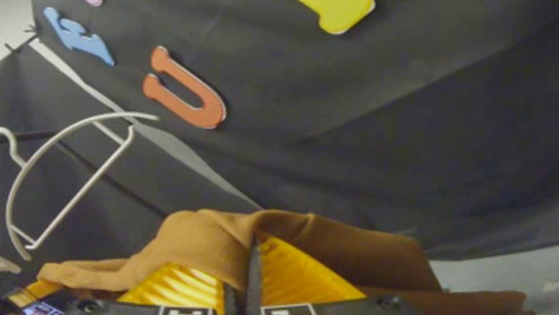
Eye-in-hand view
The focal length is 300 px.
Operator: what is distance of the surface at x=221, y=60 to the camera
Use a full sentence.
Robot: The surface at x=221, y=60 is at a depth of 0.620 m.
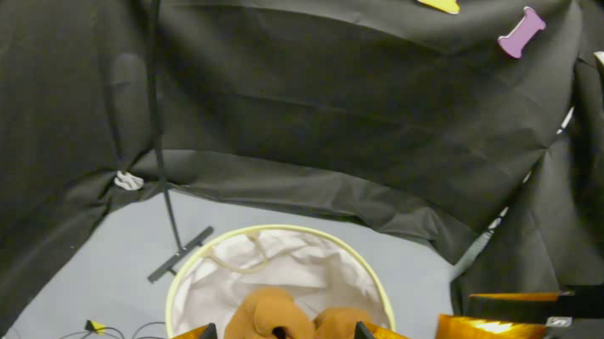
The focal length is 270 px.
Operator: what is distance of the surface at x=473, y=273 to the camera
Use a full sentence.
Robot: The surface at x=473, y=273 is at a depth of 0.940 m.
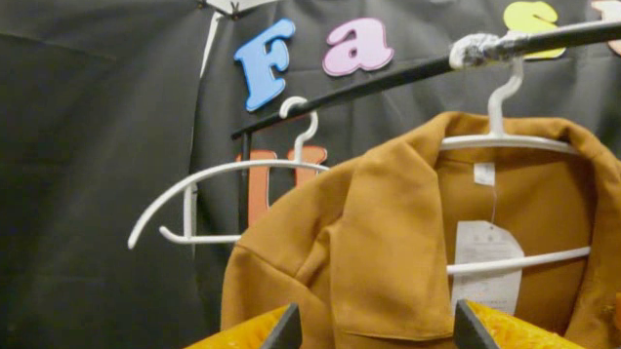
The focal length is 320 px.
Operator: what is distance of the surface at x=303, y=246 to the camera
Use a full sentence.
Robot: The surface at x=303, y=246 is at a depth of 0.192 m.
